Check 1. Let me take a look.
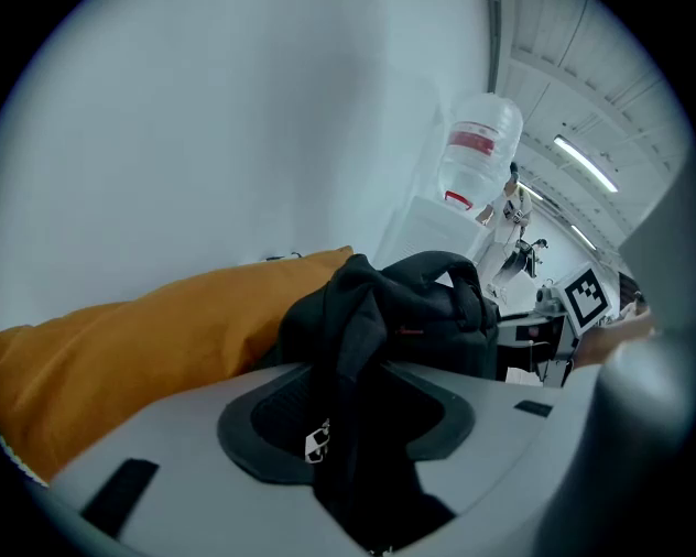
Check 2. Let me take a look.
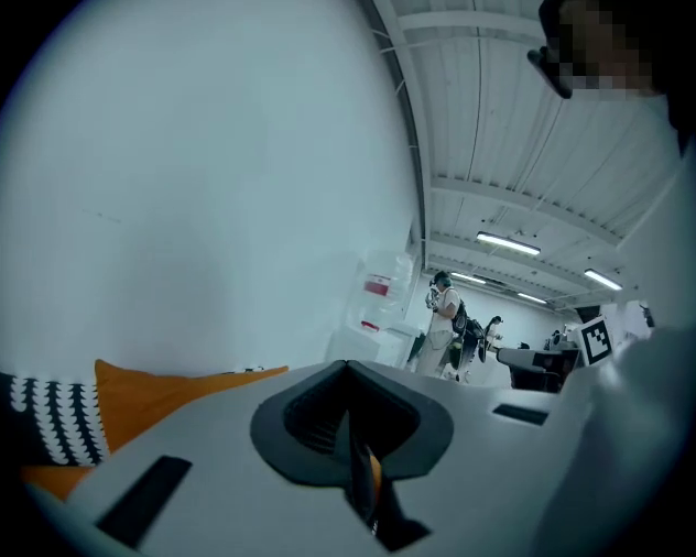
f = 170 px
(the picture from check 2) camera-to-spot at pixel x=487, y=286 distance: 489.0 centimeters.
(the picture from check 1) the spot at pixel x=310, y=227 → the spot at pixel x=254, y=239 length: 13.7 centimeters.
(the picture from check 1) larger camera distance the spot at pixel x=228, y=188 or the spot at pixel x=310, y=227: The spot at pixel x=310, y=227.
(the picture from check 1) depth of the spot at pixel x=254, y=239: 26.3 centimeters.
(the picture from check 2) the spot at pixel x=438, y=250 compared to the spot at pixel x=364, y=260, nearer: The spot at pixel x=364, y=260.
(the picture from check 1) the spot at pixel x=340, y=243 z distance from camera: 50.0 centimeters.
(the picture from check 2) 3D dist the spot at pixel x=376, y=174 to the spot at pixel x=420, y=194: 181.6 centimeters.
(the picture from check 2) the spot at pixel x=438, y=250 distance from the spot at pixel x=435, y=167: 307.2 centimeters.
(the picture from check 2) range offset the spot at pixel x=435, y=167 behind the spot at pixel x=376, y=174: 83.3 centimeters.
